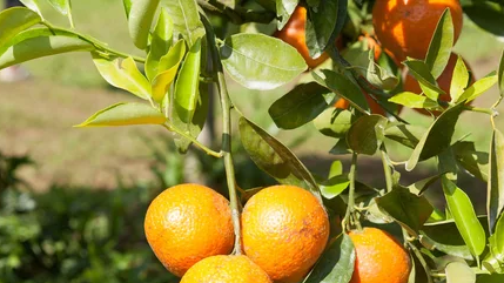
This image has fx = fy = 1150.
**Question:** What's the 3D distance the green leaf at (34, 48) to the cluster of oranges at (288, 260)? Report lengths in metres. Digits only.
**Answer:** 0.230

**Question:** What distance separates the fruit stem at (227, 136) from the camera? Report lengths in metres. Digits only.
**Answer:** 0.775

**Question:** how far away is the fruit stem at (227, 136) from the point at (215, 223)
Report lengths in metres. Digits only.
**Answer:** 0.060

